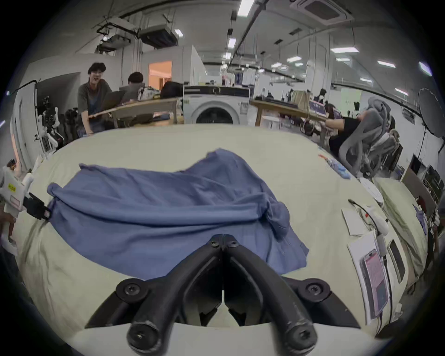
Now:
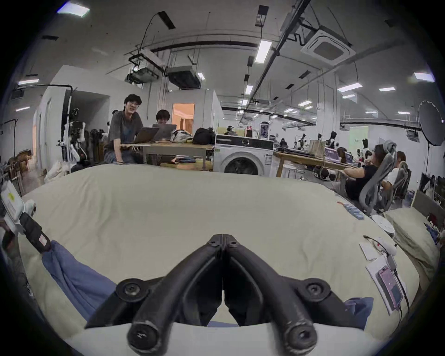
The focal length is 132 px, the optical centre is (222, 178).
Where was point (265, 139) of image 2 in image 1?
[239, 87]
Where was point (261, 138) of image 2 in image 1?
[235, 86]
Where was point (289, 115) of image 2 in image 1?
[277, 70]
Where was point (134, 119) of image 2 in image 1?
[101, 88]
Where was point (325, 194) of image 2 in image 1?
[305, 145]
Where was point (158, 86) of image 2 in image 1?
[131, 50]
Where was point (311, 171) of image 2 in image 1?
[298, 126]
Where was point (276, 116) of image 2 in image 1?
[263, 70]
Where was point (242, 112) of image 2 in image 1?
[226, 66]
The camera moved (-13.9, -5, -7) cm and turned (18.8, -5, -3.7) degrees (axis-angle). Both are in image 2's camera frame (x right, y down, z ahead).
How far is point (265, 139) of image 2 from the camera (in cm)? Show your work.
In image 1: (239, 87)
Lens distortion: too large to triangulate
Depth by eye ≈ 121.6 cm
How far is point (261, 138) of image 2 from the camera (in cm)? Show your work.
In image 1: (235, 86)
Lens distortion: too large to triangulate
Depth by eye ≈ 126.6 cm
